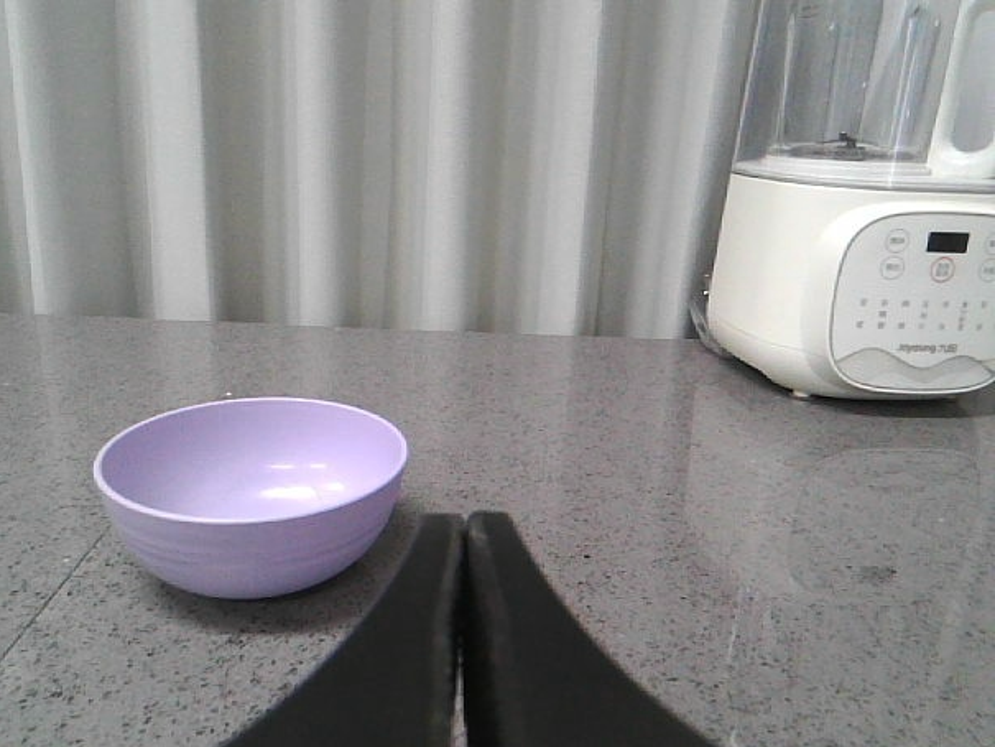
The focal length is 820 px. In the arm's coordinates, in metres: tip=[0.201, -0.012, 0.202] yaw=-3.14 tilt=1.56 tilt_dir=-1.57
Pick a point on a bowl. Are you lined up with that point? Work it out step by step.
Bowl: at (250, 497)
Going straight down, the gripper lands: below the picture
Offset right in the picture ≈ -0.100 m
Offset up in the picture ≈ 0.263 m
Picture right, in the arm's axes = (cos(yaw), sin(yaw)) = (cos(-3.14), sin(-3.14)) = (-1.000, -0.002)
Picture up, in the arm's axes = (-sin(yaw), cos(yaw)) = (0.002, -1.000)
Move = offset right × picture right + offset up × picture up = -0.100 × (-1.000, -0.002) + 0.263 × (0.002, -1.000) = (0.101, -0.263) m
Target = tip + move = (0.201, -0.012) + (0.101, -0.263) = (0.302, -0.275) m
Length of the move = √(0.101² + (-0.263)²) = 0.282 m
Lined up (within 0.02 m)? 0.282 ≥ 0.02, so no
